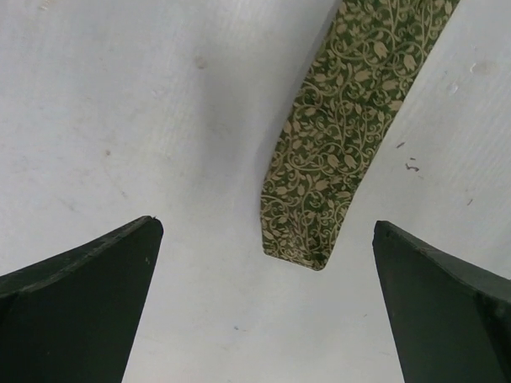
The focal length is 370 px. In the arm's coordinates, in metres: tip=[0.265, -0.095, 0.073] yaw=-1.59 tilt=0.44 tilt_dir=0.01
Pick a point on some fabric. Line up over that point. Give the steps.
Fabric: at (394, 10)
Spot straight below the gripper: (271, 168)
Offset right in the image ~ 0.059 m
Offset up in the image ~ 0.080 m
Image right, in the arm's axes = (cos(yaw), sin(yaw)) = (cos(-1.59), sin(-1.59)) = (-0.019, -1.000)
Image up, in the arm's axes = (-sin(yaw), cos(yaw)) = (1.000, -0.019)
Move = offset right * image right + offset up * image up = 0.059 * (-0.019, -1.000) + 0.080 * (1.000, -0.019) = (0.079, -0.061) m
Target = tip + move = (0.265, -0.095) + (0.079, -0.061) = (0.344, -0.156) m
Distance to move = sqrt(0.079**2 + (-0.061)**2) = 0.100 m
Lined up to begin with (within 0.02 m)? 0.100 >= 0.02, so no
